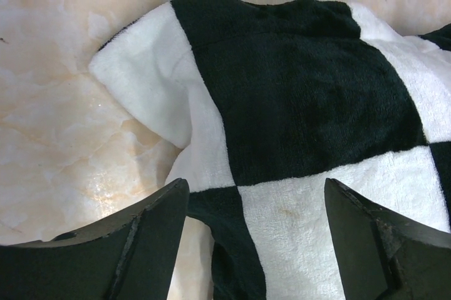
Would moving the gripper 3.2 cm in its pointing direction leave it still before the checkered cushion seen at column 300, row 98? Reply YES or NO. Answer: YES
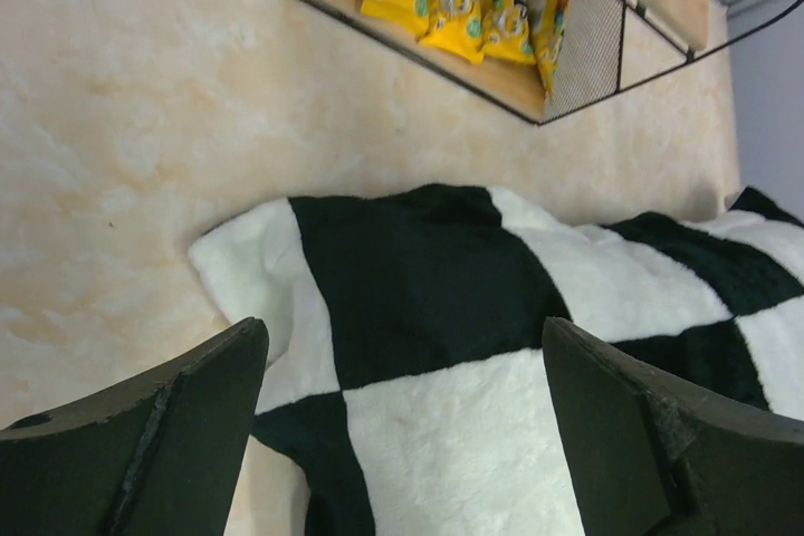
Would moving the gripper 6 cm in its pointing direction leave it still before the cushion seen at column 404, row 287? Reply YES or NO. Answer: YES
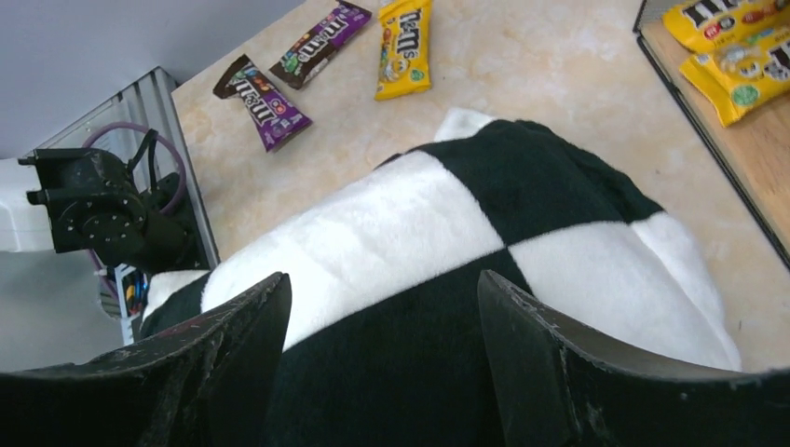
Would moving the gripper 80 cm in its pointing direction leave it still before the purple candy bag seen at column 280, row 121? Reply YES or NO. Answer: NO
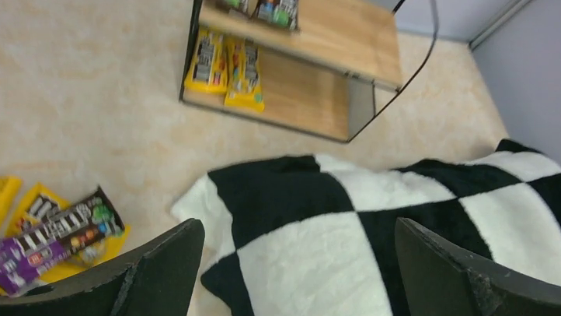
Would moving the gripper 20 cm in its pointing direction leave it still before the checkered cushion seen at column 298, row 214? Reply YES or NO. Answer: NO
